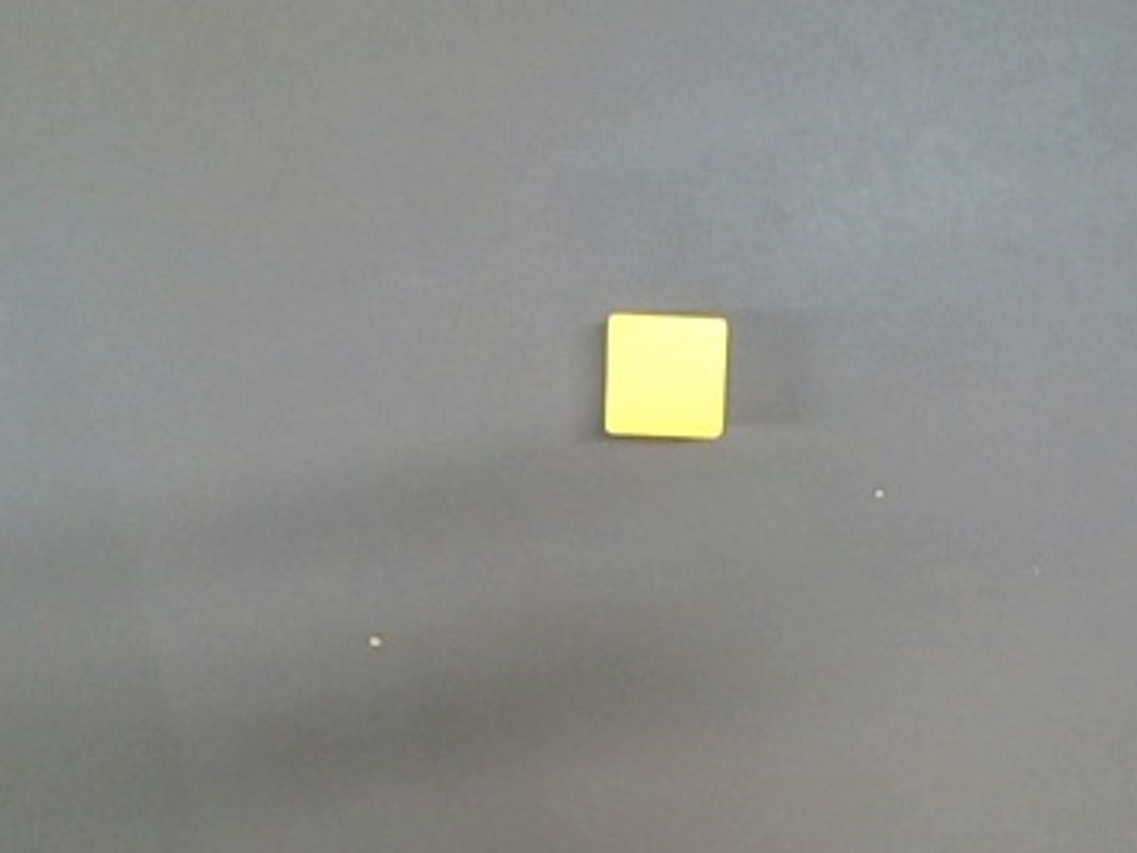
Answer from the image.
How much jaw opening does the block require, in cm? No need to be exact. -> 5
